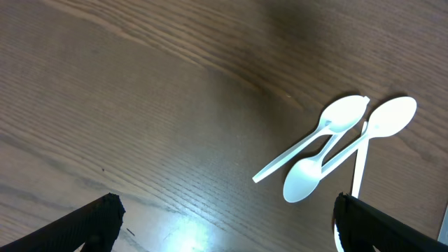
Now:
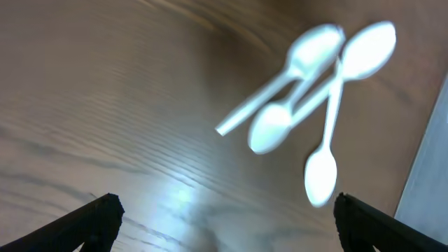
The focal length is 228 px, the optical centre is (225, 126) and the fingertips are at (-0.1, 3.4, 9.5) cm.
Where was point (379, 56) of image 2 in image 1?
[403, 122]
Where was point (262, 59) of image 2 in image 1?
[297, 117]
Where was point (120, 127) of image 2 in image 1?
[164, 169]
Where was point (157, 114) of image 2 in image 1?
[198, 159]
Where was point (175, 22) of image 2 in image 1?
[219, 81]
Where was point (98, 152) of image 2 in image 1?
[141, 190]
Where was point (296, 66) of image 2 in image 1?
[328, 126]
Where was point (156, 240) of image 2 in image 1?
out of view
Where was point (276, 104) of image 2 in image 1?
[308, 158]
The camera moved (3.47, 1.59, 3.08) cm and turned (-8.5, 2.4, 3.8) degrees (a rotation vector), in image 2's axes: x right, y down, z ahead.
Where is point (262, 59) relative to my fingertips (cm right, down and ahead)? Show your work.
Same point in image 1: (297, 117)
Lens distortion: small
With the camera's turn undone = (297, 117) rotated by (8.5, -2.4, -3.8) degrees = (286, 79)
Parallax in x = 286 - 262 = 24 px
Pixels from centre = 286 - 225 = 61 px
Depth = (focal length * move right - pixels from centre * move ahead) / parallax = (228 * 3.47 - 61 * 3.08) / 24 = (791.16 - 187.88) / 24 = 603.28 / 24 = 25.1 cm
Right of the camera = (x - centre x) * depth / focal length = (262 - 225) * 25.1 / 228 = 4.1 cm
Down from the camera = (y - centre y) * depth / focal length = (59 - 126) * 25.1 / 228 = -7.4 cm
Offset = (right, down, depth) - fingertips = (4.1, -7.4, 25.1) - (-0.1, 3.4, 9.5) = (4.2, -10.8, 15.6) cm
Between the fingers? no
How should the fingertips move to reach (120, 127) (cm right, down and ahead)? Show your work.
Same point in image 1: (164, 169)
Lens distortion: small
With the camera's turn undone = (164, 169) rotated by (8.5, -2.4, -3.8) degrees = (157, 139)
Parallax in x = 157 - 120 = 37 px
Pixels from centre = 157 - 225 = -68 px
Depth = (focal length * move right - pixels from centre * move ahead) / parallax = (228 * 3.47 - (-68) * 3.08) / 37 = (791.16 - (-209.44)) / 37 = 1000.6 / 37 = 27.0 cm
Right of the camera = (x - centre x) * depth / focal length = (120 - 225) * 27.0 / 228 = -12.4 cm
Down from the camera = (y - centre y) * depth / focal length = (127 - 126) * 27.0 / 228 = 0.1 cm
Offset = (right, down, depth) - fingertips = (-12.4, 0.1, 27.0) - (-0.1, 3.4, 9.5) = (-12.3, -3.3, 17.5) cm
Between the fingers? no
